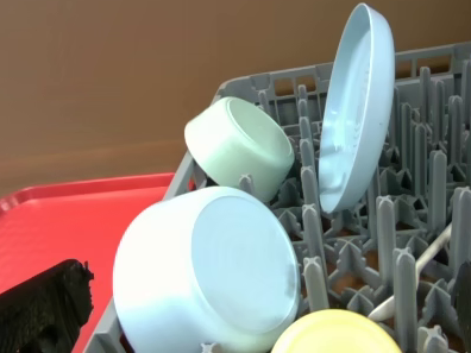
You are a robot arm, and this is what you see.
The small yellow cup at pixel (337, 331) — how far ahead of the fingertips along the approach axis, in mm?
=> About 45 mm.
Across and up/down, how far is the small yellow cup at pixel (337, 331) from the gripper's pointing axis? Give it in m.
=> You'd move 0.029 m right and 0.073 m down.
